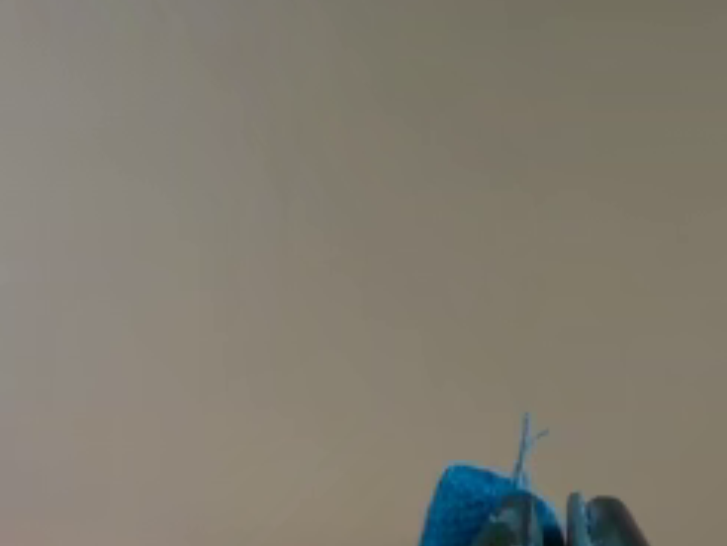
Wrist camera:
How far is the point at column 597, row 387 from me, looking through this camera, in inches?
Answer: 26.1 inches
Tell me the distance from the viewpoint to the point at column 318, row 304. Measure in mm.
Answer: 684 millimetres
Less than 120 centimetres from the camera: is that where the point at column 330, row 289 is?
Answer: yes
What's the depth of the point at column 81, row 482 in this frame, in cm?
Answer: 85.0 centimetres
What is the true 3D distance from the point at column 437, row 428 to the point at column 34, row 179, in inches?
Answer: 12.7 inches
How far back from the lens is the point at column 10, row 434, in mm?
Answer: 838 millimetres
